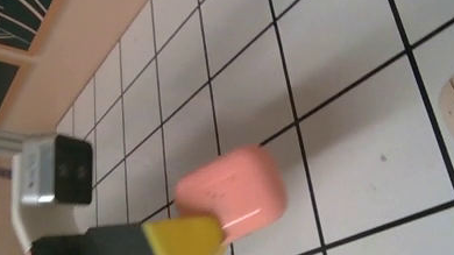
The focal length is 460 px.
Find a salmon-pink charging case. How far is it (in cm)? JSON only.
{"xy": [240, 188], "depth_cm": 23.6}
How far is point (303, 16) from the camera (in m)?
0.368
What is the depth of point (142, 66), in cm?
61.2
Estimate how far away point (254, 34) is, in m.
0.420
